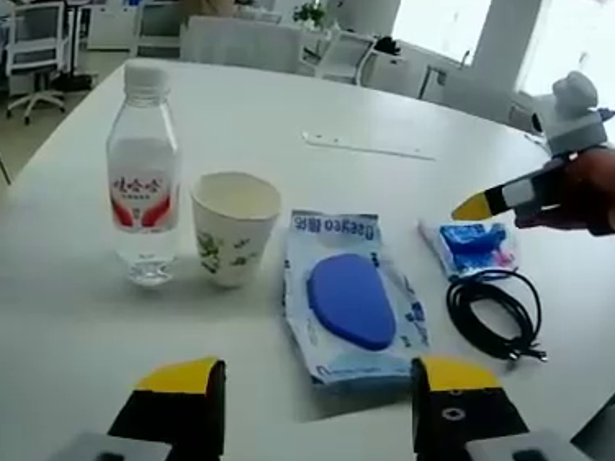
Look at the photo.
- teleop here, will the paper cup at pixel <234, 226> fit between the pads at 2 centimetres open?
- no
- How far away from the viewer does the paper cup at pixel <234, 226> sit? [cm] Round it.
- Estimated at 24 centimetres.
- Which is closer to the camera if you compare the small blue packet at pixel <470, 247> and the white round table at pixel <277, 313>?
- The white round table, by the look of it.
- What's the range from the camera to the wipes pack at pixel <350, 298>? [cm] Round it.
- That's 30 centimetres.
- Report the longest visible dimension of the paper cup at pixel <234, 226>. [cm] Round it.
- Best guess, 10 centimetres.
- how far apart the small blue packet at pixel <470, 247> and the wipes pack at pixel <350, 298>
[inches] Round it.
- Best guess: 8 inches.
